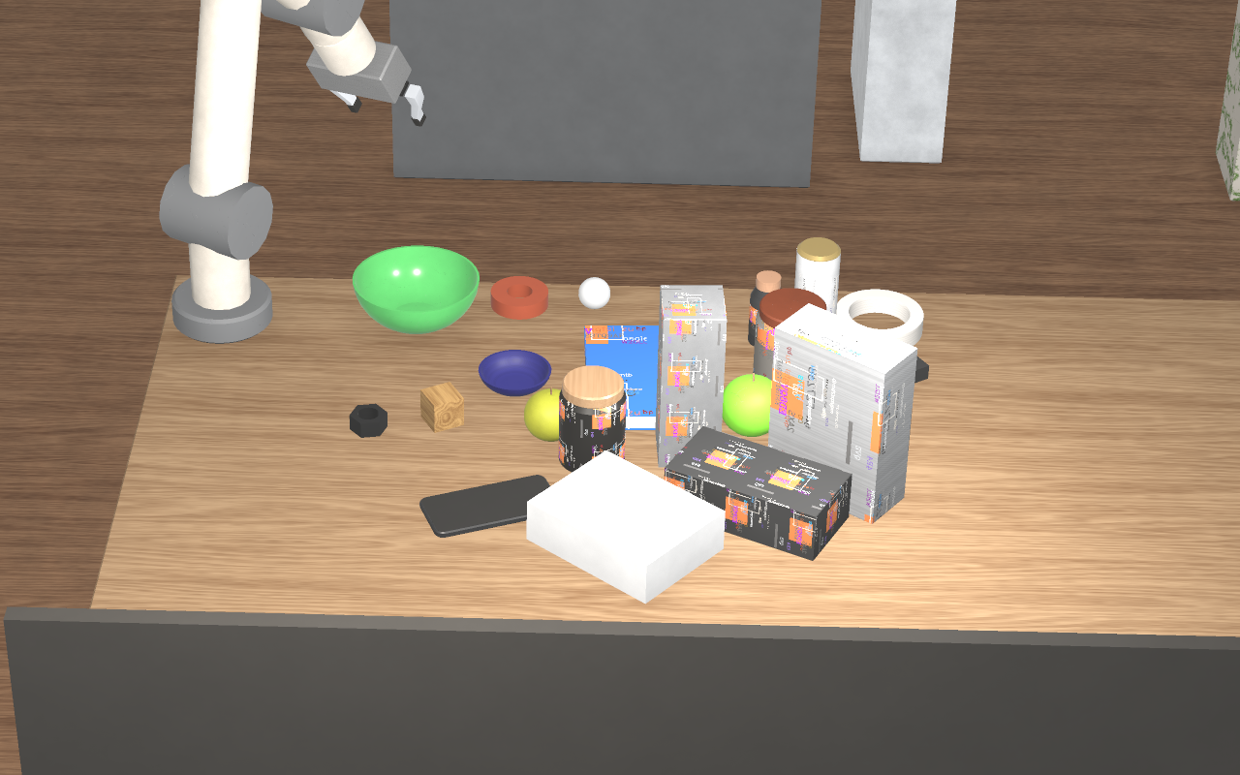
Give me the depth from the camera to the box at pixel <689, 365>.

Roughly 3.37m from the viewpoint.

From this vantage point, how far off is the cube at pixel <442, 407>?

It's 3.48m away.

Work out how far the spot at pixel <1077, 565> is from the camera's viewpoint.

Around 3.30m.

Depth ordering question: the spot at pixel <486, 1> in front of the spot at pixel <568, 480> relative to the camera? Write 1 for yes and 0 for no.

0

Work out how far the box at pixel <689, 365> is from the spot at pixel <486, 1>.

The distance is about 2.20m.

